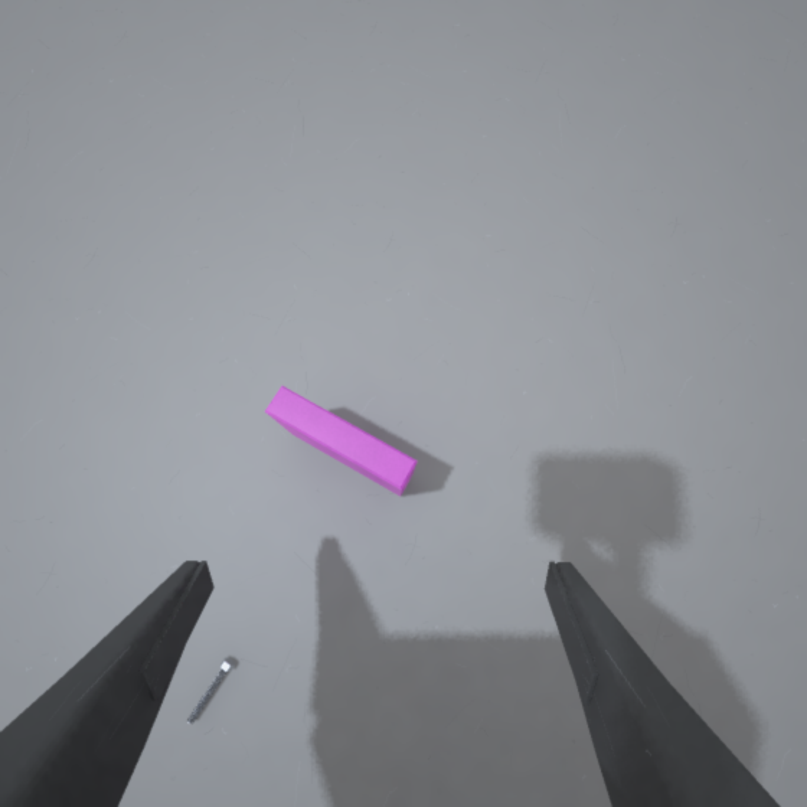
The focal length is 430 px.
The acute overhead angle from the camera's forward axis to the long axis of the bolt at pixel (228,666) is 30 degrees.
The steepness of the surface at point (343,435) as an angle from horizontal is 0 degrees.
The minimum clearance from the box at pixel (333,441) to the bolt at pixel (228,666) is 3.5 inches.
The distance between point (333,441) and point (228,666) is 4.0 inches.
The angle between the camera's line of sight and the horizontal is 75 degrees.
